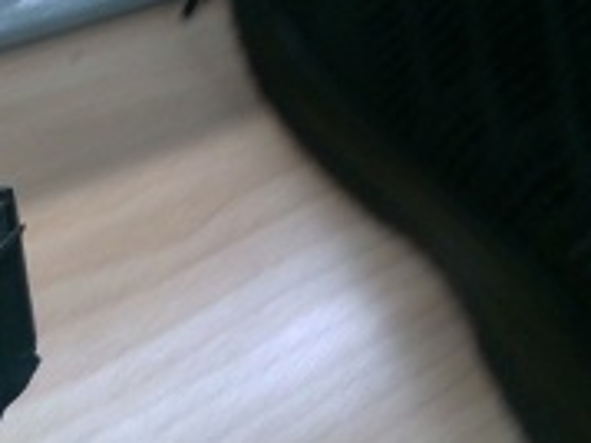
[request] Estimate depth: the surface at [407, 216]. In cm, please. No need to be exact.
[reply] ~17 centimetres
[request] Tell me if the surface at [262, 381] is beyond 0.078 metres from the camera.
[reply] yes
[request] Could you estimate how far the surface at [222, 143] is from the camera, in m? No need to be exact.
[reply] ~0.20 metres
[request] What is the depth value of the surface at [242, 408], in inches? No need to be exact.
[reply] ~6 inches
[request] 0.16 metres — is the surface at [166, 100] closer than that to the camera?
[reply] no
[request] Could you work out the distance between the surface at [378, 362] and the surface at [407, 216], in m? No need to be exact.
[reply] ~0.04 metres
